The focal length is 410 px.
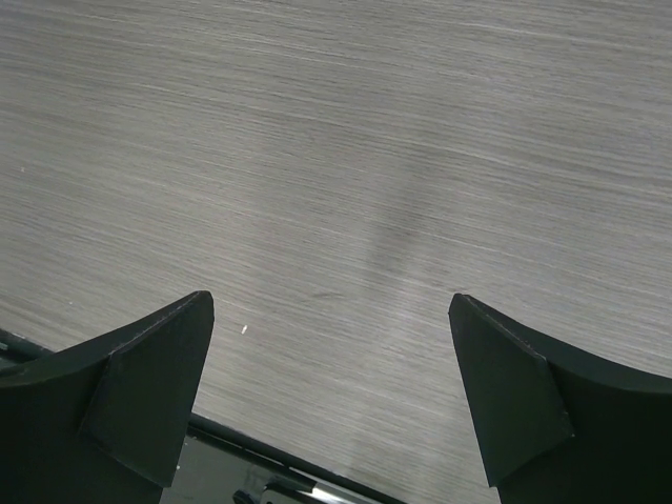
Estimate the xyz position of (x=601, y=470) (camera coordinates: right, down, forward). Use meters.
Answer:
(0.044, 0.036, 0.068)

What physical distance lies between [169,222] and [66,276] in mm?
135

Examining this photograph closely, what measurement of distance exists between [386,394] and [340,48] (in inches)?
10.93

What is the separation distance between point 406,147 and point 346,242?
87 mm

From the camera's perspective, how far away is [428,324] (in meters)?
0.322

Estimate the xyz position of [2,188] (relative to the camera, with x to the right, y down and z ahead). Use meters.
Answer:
(-0.344, -0.065, 0.421)

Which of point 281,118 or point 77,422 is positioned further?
point 281,118

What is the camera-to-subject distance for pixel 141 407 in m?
0.097

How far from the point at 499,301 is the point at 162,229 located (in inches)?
11.60

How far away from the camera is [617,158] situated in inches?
10.98

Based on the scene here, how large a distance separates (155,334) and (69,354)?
19 mm

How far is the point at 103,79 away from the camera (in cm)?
37.8

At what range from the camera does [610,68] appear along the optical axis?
10.84 inches

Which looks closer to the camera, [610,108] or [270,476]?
[610,108]

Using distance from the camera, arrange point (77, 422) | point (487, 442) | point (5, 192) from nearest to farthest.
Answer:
point (77, 422), point (487, 442), point (5, 192)

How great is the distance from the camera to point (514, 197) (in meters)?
0.298

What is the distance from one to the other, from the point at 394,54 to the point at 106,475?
1.027ft

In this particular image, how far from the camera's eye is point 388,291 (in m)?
0.328

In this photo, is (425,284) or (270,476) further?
(270,476)

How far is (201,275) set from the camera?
0.370 meters

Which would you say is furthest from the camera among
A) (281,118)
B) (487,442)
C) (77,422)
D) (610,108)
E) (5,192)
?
(5,192)

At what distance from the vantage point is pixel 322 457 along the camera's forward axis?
0.356 metres

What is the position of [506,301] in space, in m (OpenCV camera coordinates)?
(0.127, 0.037, 0.306)
